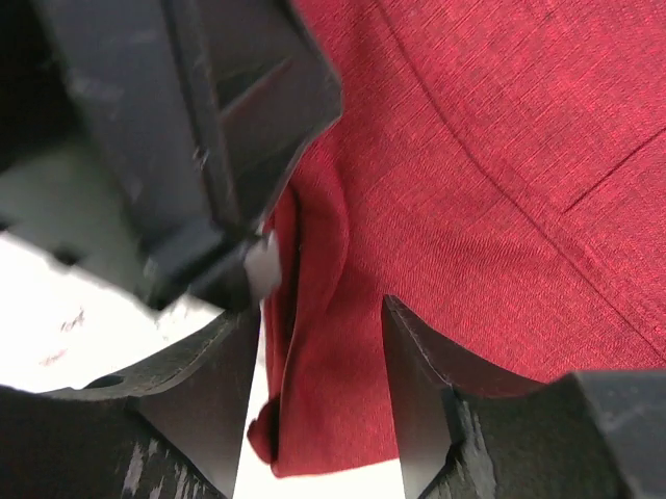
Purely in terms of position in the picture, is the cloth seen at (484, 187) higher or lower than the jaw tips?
higher
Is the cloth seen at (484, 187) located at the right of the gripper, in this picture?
yes
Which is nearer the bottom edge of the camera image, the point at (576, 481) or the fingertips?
the point at (576, 481)
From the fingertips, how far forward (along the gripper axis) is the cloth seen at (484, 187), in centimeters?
4.0
